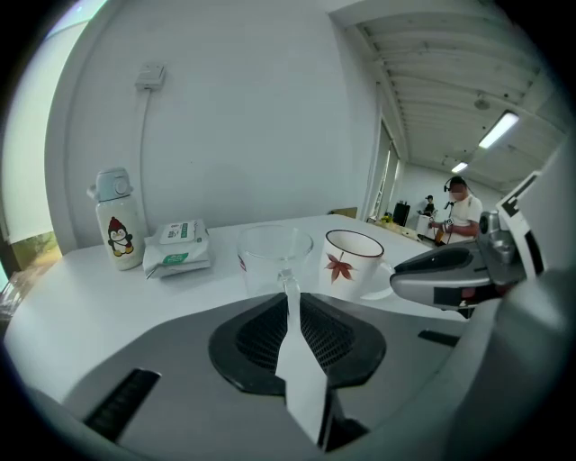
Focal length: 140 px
Checking the surface at (301, 124) against the surface at (417, 228), the one with less depth is the surface at (301, 124).
Looking at the surface at (240, 176) and the surface at (272, 201), what sits nearer the lens is the surface at (240, 176).
Between the surface at (291, 210) and the surface at (402, 140), the lens is nearest to the surface at (291, 210).
Along the camera's viewing axis, the surface at (251, 135) is 465 millimeters out.
A string stretched from the surface at (301, 124) to the surface at (402, 140) would measure 3590 millimeters.
Going straight from the surface at (291, 210) to the surface at (417, 228) covers 5116 millimeters.
The Euclidean distance from the surface at (272, 201) to the surface at (240, 176) measures 194 millimeters.
